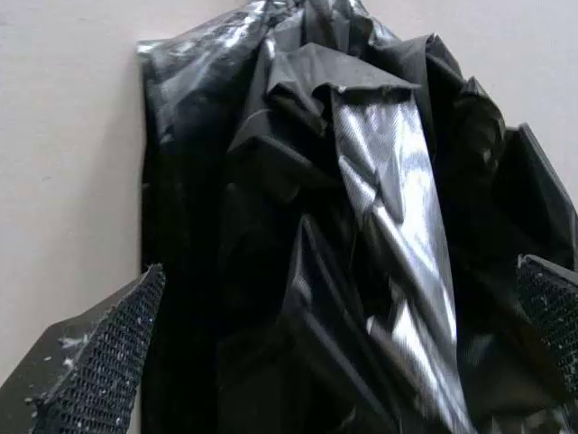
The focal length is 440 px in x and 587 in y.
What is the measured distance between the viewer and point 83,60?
341mm

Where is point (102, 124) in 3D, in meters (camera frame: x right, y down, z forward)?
(-0.145, -0.054, 0.349)

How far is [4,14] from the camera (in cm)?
31.9

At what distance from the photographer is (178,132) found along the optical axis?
0.300 meters

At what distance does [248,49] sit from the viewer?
1.082ft

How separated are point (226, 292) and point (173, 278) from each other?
1.56 inches

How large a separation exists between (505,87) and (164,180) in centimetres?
41.8

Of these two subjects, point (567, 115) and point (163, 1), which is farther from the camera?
point (567, 115)

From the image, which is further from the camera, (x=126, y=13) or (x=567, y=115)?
(x=567, y=115)

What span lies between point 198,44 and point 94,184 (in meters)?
0.119

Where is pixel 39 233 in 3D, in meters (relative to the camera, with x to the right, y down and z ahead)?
(-0.188, 0.010, 0.338)

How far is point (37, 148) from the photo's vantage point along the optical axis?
33.3cm

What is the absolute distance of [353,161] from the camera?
209 millimetres

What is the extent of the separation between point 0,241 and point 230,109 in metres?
0.184

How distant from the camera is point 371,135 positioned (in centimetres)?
21.4

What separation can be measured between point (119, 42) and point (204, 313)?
0.171 metres

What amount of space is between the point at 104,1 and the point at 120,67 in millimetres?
37

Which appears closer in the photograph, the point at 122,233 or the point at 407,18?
the point at 122,233

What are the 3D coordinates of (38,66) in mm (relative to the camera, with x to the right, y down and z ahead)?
(-183, -82, 329)

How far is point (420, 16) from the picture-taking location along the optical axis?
462 millimetres

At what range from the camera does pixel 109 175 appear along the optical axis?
0.354m
